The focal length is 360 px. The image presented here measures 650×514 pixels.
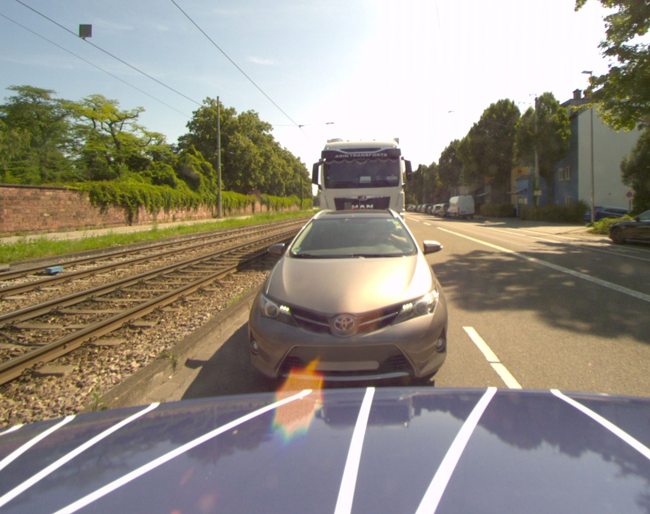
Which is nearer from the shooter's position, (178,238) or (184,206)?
(178,238)

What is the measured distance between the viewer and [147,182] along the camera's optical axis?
87.9ft

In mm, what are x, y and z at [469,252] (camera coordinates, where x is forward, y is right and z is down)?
(11243, 4748, -150)

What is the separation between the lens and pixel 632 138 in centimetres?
2645

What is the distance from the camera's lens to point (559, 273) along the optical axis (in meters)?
7.47

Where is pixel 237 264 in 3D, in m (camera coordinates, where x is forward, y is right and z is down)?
(11.00, -2.44, 0.15)

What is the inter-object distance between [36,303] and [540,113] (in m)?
33.5

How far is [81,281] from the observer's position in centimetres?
868

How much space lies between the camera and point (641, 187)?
740 inches

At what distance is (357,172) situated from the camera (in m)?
11.9

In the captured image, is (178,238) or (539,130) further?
(539,130)

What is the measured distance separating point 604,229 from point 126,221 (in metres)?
26.5

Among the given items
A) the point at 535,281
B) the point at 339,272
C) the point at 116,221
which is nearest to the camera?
the point at 339,272

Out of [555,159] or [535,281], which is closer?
[535,281]

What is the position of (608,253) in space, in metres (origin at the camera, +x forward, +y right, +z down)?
(10.71, 9.27, -0.05)

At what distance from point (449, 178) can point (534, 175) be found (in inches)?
1067

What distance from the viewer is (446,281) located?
7.28 metres

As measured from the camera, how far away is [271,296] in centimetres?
334

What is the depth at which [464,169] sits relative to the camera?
49.7m

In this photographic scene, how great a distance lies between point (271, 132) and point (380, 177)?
187 feet

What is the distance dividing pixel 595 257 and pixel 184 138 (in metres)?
80.5

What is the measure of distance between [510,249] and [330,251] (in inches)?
351

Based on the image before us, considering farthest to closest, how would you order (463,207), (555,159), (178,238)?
(463,207) > (555,159) > (178,238)
